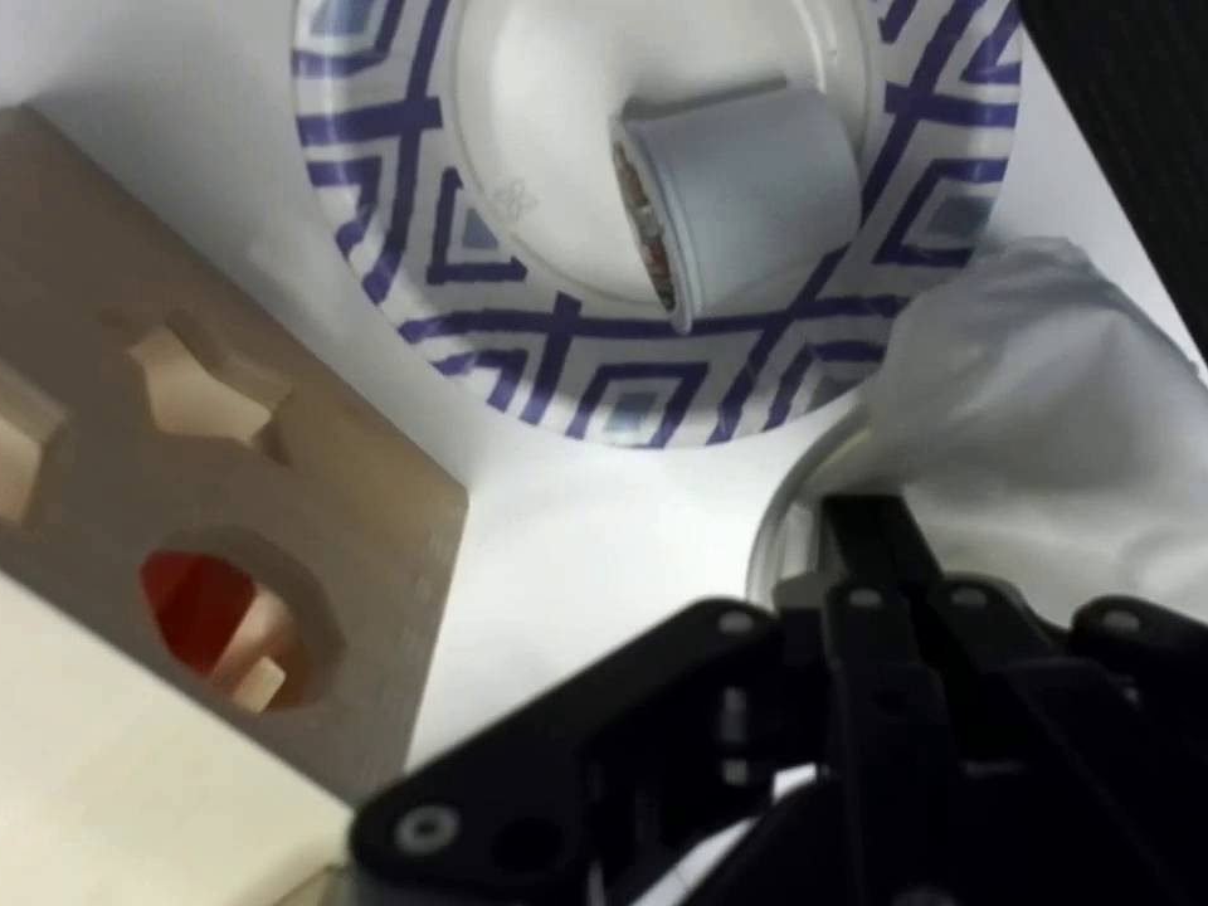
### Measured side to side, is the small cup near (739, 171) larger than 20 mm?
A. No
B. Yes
B.

